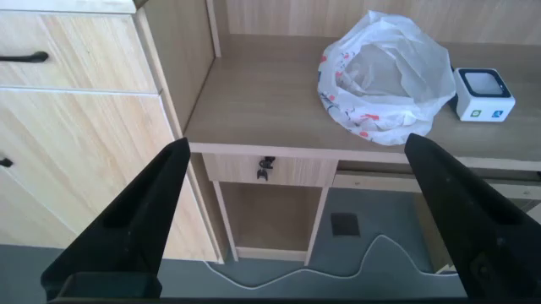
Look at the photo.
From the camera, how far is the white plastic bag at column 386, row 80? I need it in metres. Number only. 0.673
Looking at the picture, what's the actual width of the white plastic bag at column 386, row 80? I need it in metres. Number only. 0.265
